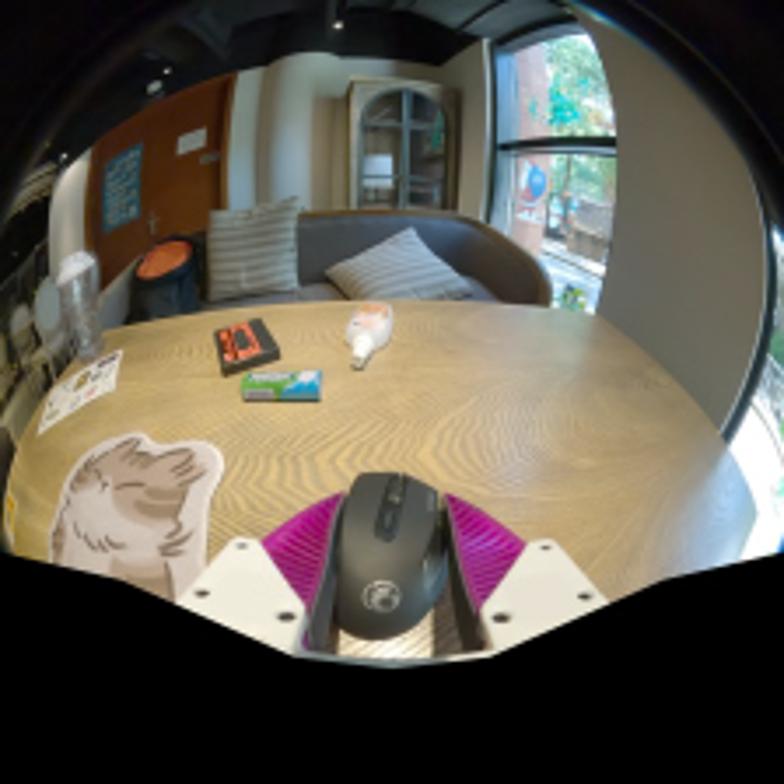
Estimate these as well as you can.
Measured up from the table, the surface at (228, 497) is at 0.0 cm.
